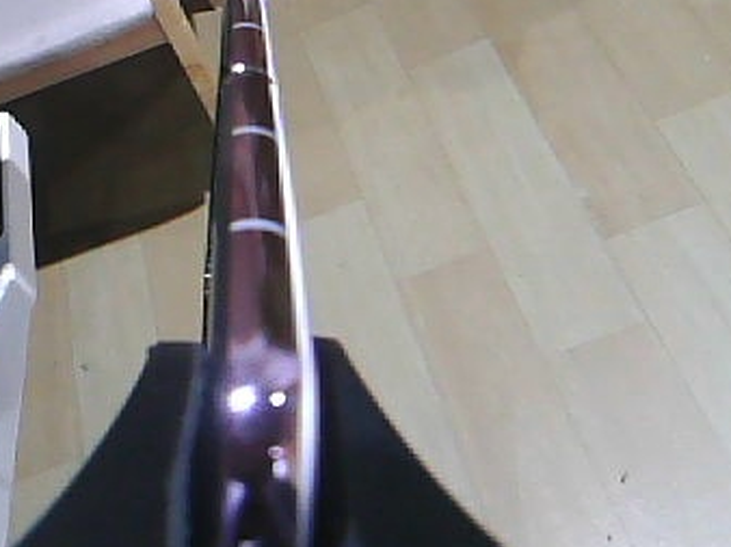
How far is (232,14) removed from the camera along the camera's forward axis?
20.7 centimetres

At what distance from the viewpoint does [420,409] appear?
1.276m

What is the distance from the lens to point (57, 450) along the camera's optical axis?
53.47 inches

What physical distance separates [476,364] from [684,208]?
1.034 feet

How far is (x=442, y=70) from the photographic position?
1.545 m

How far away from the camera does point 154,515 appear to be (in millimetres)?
81

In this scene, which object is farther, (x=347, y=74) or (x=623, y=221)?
(x=347, y=74)

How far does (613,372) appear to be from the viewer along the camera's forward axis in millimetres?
1249

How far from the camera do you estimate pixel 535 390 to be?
1258mm

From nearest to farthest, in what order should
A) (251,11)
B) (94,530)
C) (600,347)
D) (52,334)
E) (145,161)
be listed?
(94,530) < (251,11) < (600,347) < (52,334) < (145,161)

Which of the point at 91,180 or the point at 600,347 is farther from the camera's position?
the point at 91,180

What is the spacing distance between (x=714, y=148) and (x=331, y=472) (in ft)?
4.471

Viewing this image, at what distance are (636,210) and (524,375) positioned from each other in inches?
10.07

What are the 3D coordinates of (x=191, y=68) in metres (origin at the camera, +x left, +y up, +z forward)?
(0.209, 0.247, 1.259)

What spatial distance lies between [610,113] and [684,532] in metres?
0.545

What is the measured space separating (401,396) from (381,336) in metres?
0.085

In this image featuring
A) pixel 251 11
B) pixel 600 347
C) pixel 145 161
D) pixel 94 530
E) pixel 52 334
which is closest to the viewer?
pixel 94 530

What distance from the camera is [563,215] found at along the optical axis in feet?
4.494

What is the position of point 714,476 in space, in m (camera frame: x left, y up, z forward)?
(-0.350, -0.202, 1.171)

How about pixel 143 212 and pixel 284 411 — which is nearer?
pixel 284 411

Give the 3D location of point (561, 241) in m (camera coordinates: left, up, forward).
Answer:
(-0.238, 0.042, 1.352)

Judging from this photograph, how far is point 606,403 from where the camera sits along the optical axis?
123.4 cm

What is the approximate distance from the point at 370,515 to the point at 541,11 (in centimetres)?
154.7
